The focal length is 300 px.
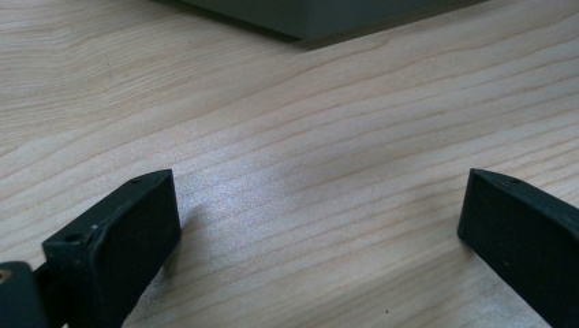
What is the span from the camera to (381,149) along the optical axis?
139mm

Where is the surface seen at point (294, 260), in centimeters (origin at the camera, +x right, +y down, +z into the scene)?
(0.2, 3.9, 11.9)

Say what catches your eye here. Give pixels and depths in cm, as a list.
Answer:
- grey tray [321,17]: 15.5 cm

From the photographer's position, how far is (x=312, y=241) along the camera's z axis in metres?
0.122

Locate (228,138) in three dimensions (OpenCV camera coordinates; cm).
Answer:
(-2.9, -1.2, 14.1)

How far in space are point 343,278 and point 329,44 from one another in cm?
12.7

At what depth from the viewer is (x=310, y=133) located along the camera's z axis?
0.142 meters

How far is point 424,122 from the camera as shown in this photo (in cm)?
14.5

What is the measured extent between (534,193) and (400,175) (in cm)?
5.9

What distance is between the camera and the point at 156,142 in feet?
0.462

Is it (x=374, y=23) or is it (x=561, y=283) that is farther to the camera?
(x=374, y=23)

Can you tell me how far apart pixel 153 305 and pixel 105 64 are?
0.137 meters

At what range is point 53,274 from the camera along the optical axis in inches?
2.37

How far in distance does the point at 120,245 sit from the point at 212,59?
127mm

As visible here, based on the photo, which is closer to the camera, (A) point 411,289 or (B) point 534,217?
(B) point 534,217

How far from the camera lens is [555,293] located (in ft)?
0.225

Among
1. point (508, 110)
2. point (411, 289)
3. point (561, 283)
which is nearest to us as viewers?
point (561, 283)

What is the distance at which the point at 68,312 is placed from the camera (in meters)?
0.062
